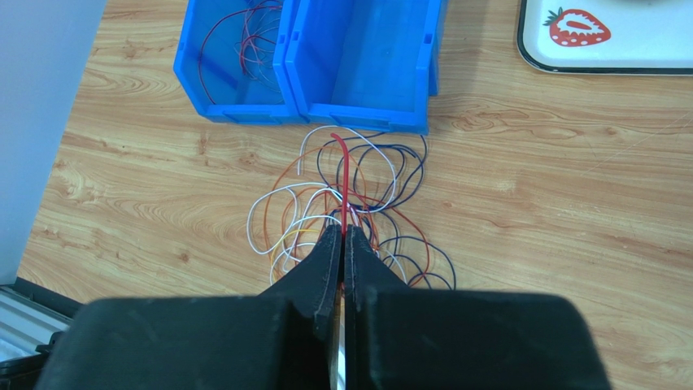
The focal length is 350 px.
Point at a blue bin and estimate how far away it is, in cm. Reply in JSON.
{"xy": [364, 46], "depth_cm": 47.2}
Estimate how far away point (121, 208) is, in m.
0.561
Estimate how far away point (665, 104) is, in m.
0.353
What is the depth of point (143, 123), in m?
0.579
